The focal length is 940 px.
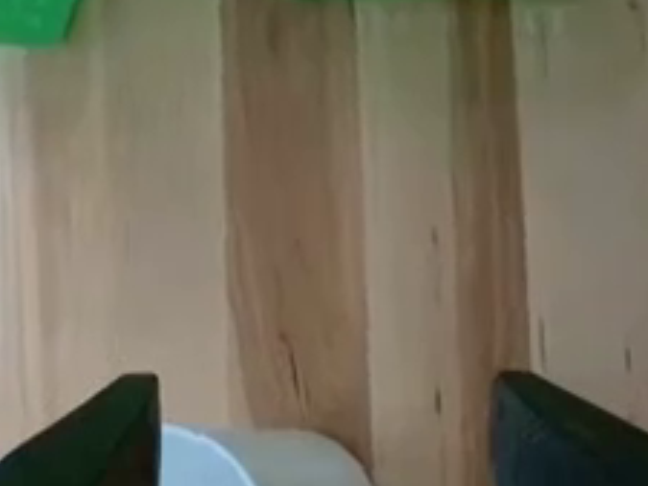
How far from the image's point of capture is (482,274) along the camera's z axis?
25.7 cm

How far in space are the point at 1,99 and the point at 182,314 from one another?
10.7 centimetres

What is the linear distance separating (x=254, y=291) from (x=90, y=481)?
8.17 inches

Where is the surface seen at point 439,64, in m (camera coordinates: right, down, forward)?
(0.032, -0.050, 0.267)

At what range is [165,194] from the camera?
0.296 metres

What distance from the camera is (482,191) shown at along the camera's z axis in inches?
10.20

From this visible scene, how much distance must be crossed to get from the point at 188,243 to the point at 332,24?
80mm

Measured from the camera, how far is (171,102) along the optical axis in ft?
0.979

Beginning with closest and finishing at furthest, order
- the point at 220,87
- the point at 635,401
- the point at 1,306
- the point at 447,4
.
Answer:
the point at 635,401 < the point at 447,4 < the point at 220,87 < the point at 1,306

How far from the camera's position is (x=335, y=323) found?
0.891 feet

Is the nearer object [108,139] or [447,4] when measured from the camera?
[447,4]

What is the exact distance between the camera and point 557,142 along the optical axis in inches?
9.95

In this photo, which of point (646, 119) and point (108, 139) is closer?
point (646, 119)

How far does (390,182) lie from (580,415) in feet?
0.585

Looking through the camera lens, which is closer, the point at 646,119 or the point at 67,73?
the point at 646,119

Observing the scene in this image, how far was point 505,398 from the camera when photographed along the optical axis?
4.04 inches

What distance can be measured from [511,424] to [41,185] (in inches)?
9.75

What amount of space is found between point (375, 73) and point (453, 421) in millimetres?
101

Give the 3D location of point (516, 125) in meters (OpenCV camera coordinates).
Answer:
(0.051, -0.032, 0.257)

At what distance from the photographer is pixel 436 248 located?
0.861 ft

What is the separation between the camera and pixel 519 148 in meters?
0.256

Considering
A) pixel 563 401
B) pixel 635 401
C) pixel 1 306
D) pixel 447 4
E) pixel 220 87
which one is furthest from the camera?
pixel 1 306

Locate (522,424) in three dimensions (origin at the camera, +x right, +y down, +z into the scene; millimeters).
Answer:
(20, 18, 96)
